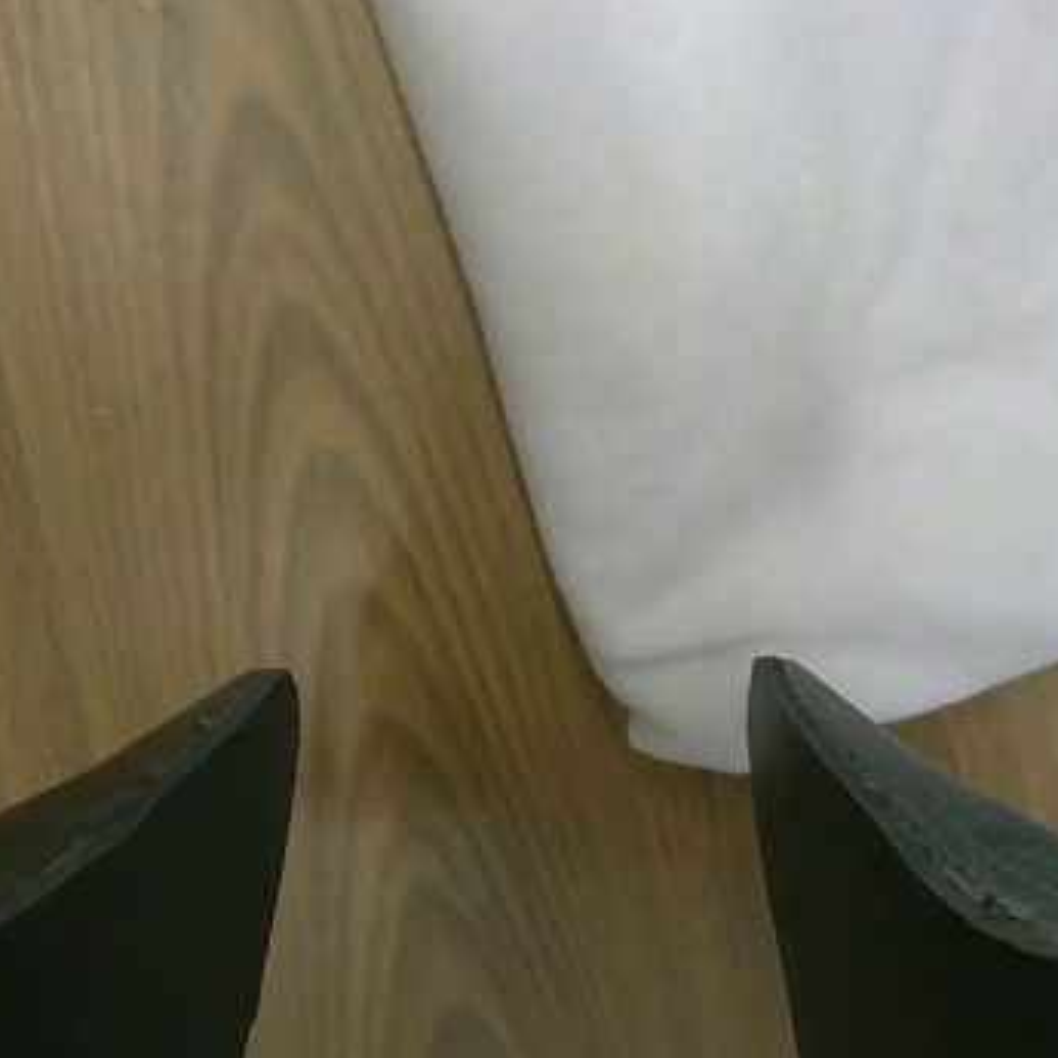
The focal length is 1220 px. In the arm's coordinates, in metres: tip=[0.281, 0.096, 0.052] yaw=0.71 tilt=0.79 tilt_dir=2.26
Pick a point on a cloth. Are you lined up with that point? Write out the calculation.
Cloth: at (989, 203)
Where the gripper would land, going straight down: (524, 653)
Gap right in the image ~ 0.061 m
Gap up in the image ~ 0.060 m
Image right, in the arm's axes = (cos(yaw), sin(yaw)) = (cos(0.71), sin(0.71)) = (0.758, 0.652)
Image up, in the arm's axes = (-sin(yaw), cos(yaw)) = (-0.652, 0.758)
Move = gap right * image right + gap up * image up = 0.061 * (0.758, 0.652) + 0.060 * (-0.652, 0.758) = (0.007, 0.085) m
Goal = tip + move = (0.281, 0.096) + (0.007, 0.085) = (0.288, 0.181) m
Length of the move = sqrt(0.007**2 + 0.085**2) = 0.085 m
Lined up (within 0.02 m)? 0.085 >= 0.02, so no
